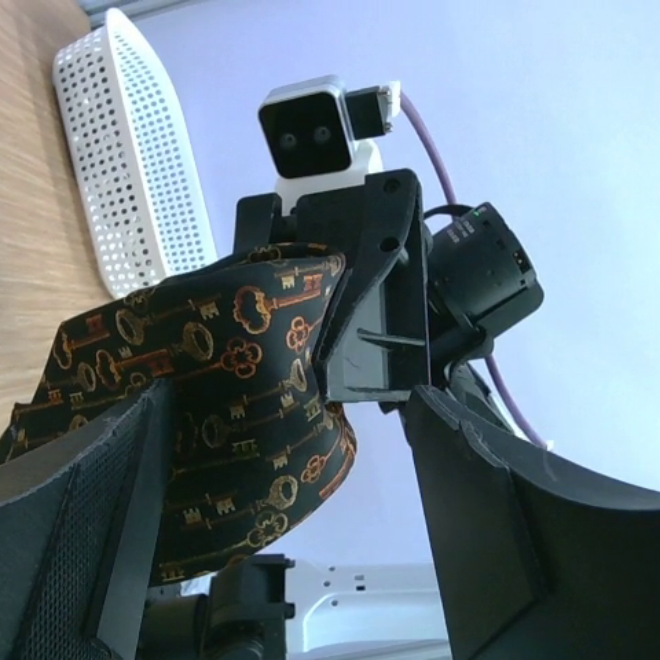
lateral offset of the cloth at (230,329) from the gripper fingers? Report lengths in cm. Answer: left: 1.5
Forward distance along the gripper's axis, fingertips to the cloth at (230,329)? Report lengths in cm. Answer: 0.5
